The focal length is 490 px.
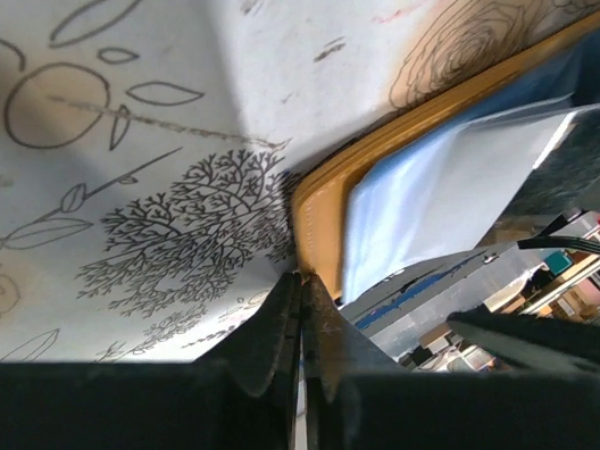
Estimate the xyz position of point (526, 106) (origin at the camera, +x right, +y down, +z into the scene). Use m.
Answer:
(0.053, -0.028, 0.112)

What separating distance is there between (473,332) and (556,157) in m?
0.05

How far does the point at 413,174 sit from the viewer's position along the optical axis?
0.11 m

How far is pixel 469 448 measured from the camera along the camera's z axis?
0.03 meters

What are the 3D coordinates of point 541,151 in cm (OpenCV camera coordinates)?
(6.1, -1.9, 12.2)

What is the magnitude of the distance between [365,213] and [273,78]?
0.05m

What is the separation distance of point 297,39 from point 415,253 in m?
0.10

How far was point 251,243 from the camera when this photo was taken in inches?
4.56

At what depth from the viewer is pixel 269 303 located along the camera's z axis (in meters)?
0.11

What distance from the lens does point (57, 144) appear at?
6.0 centimetres

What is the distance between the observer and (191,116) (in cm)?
6.9

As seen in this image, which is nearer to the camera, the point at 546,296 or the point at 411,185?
the point at 411,185

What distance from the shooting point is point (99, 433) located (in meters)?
0.03

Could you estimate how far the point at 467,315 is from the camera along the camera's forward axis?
139mm

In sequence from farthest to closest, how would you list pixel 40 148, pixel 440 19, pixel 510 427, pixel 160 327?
pixel 160 327 > pixel 440 19 > pixel 40 148 > pixel 510 427

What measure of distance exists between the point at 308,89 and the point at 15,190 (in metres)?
0.04

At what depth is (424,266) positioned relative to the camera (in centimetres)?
25.1

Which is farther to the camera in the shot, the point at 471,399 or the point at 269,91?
the point at 269,91

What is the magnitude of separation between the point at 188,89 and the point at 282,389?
43mm

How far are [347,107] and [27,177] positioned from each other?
0.175 ft

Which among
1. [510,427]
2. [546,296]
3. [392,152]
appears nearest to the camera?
[510,427]

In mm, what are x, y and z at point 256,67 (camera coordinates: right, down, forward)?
(-6, -22, 68)

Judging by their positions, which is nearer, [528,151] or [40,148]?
[40,148]
